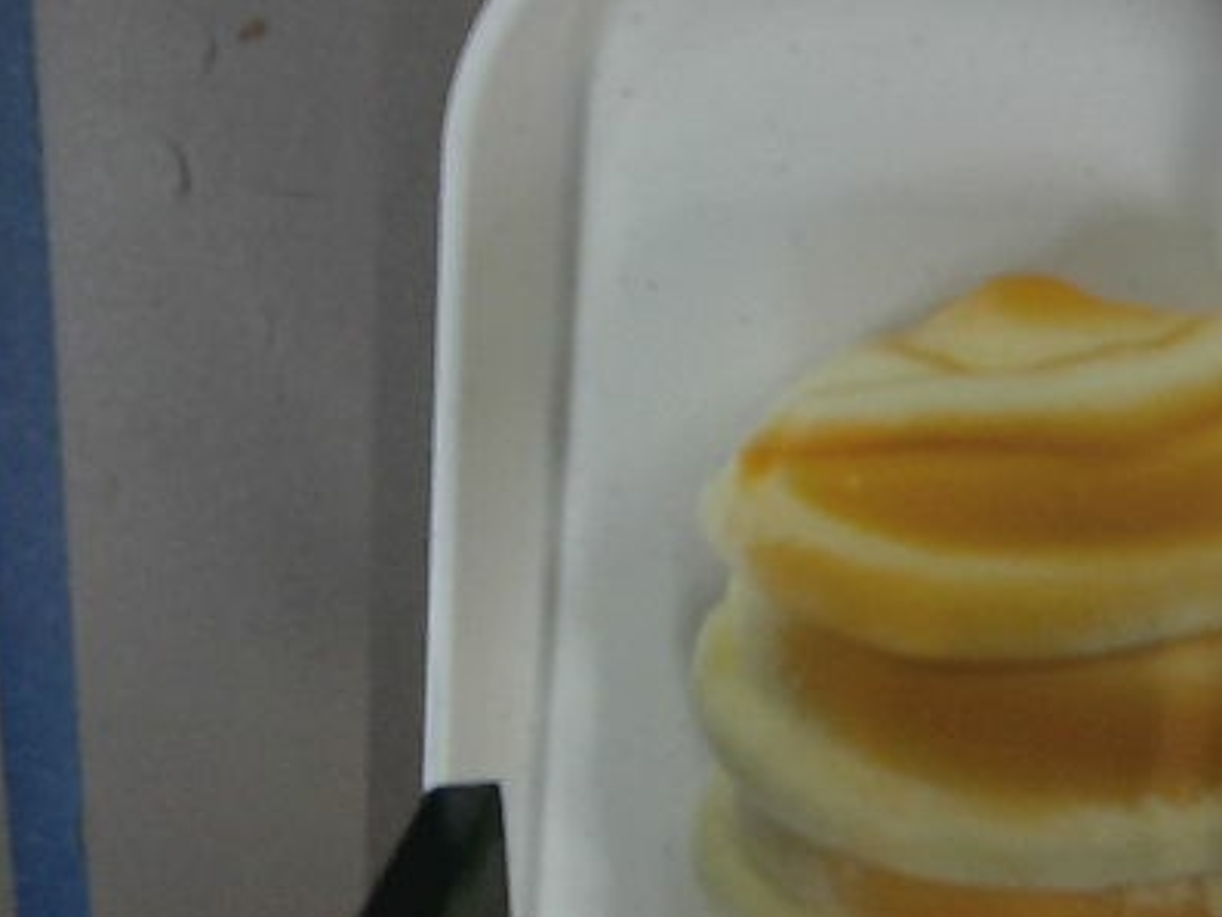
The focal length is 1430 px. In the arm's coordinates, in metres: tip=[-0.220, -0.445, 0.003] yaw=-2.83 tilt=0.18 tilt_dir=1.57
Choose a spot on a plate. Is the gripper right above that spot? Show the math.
Plate: at (823, 72)
Spot straight below the gripper: (916, 757)
Offset right in the image: about -0.008 m
Offset up in the image: about 0.082 m
Image right, in the arm's axes = (cos(yaw), sin(yaw)) = (cos(-2.83), sin(-2.83)) = (-0.952, -0.307)
Image up, in the arm's axes = (-sin(yaw), cos(yaw)) = (0.307, -0.952)
Move = offset right * image right + offset up * image up = -0.008 * (-0.952, -0.307) + 0.082 * (0.307, -0.952) = (0.033, -0.076) m
Target = tip + move = (-0.220, -0.445) + (0.033, -0.076) = (-0.187, -0.521) m
Distance to move = sqrt(0.033^2 + (-0.076)^2) = 0.083 m
Lined up (within 0.02 m)? 0.083 >= 0.02, so no
